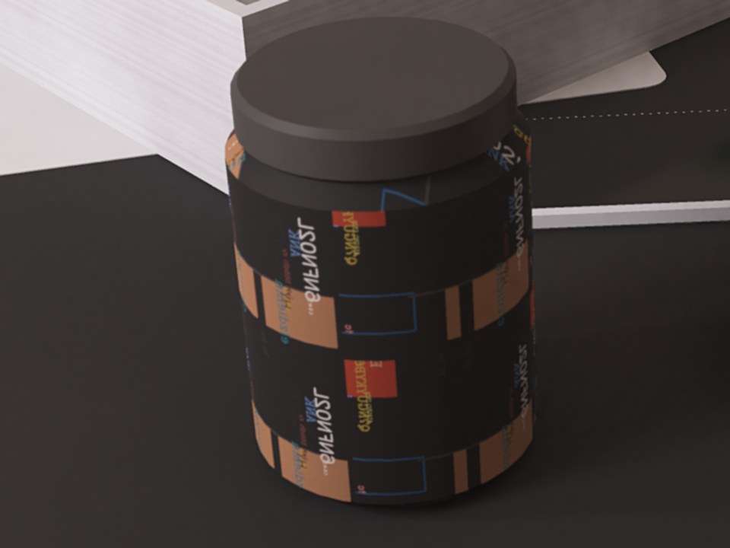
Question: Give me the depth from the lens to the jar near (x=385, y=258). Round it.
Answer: 48 cm

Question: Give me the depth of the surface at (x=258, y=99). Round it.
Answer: 49 cm

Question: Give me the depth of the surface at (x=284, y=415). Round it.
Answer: 52 cm

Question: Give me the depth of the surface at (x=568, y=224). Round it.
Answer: 66 cm

